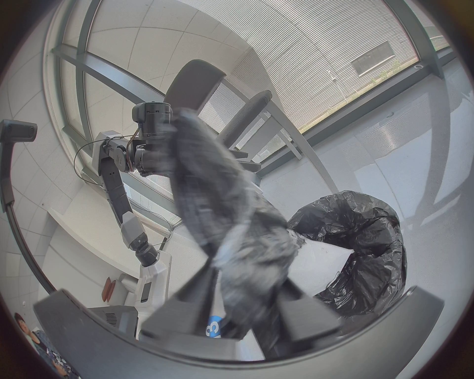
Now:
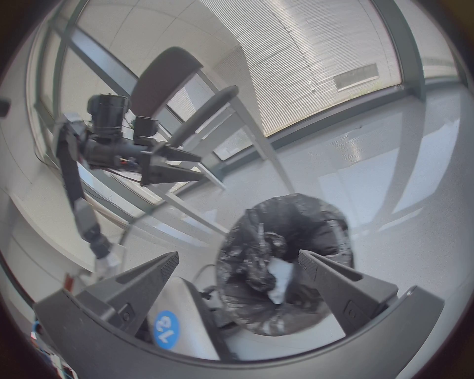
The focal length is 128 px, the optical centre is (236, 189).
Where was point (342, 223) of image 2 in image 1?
[393, 219]
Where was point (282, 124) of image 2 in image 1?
[312, 120]
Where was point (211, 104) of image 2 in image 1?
[248, 111]
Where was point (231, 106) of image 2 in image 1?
[267, 110]
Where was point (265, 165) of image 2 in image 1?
[302, 164]
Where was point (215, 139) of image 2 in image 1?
[254, 146]
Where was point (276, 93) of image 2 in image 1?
[301, 89]
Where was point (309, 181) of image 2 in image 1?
[349, 177]
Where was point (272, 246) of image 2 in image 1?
moved
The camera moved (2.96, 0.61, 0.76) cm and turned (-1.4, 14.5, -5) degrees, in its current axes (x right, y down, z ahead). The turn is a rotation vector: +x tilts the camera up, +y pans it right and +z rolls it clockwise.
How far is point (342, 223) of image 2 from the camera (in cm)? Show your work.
Same point in image 1: (393, 219)
Lens distortion: too large to triangulate
Depth by eye ~ 14.6 cm
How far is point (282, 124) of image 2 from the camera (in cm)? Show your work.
Same point in image 1: (312, 120)
Lens distortion: too large to triangulate
Depth by eye ~ 71.5 cm
